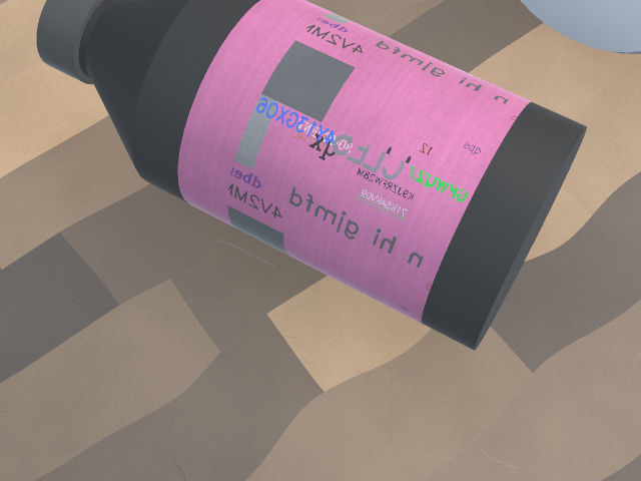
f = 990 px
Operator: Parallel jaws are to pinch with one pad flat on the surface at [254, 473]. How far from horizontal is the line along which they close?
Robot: 90°
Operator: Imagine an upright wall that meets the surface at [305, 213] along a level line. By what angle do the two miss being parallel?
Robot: 25°
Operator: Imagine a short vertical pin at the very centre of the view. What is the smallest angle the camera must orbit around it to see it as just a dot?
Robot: 27°
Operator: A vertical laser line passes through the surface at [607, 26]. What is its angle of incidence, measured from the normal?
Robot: 90°
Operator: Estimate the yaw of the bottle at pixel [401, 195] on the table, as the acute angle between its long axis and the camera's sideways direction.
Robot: 30°
